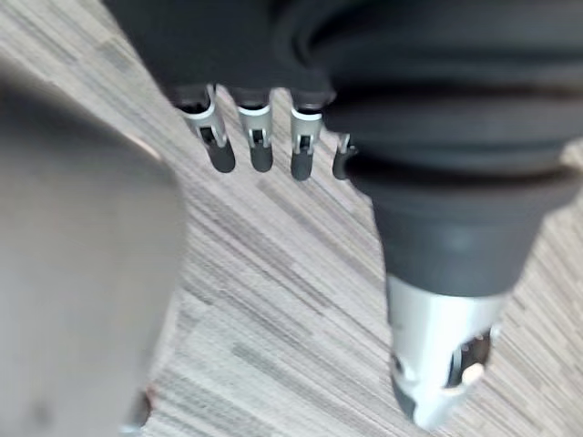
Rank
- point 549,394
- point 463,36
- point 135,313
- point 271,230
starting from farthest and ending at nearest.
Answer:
1. point 549,394
2. point 271,230
3. point 135,313
4. point 463,36

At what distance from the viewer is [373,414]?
699 mm

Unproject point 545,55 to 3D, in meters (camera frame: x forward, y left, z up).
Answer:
(0.065, -0.061, 0.042)

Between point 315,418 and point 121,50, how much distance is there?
923mm

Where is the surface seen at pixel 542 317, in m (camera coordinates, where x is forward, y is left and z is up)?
(1.028, -0.935, -0.339)

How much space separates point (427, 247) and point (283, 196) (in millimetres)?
584

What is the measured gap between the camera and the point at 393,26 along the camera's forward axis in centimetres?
7.1

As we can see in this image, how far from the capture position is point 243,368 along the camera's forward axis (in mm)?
594

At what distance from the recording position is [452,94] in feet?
0.249

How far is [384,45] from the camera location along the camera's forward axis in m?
0.075

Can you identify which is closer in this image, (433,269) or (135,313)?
(433,269)

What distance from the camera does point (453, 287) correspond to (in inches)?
4.11

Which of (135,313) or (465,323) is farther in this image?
(135,313)

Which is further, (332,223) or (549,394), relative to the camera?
(549,394)

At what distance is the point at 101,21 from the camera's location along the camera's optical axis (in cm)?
57.2

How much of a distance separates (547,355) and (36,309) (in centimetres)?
145.9

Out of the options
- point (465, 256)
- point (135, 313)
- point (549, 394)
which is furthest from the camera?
point (549, 394)

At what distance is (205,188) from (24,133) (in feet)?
1.737

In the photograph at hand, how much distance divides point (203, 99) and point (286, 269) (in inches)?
21.11

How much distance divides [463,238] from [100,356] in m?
0.156

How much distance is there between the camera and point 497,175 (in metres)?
0.082

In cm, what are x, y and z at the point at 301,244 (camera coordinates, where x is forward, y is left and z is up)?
(67.7, -1.1, -4.1)

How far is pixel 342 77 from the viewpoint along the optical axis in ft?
0.302
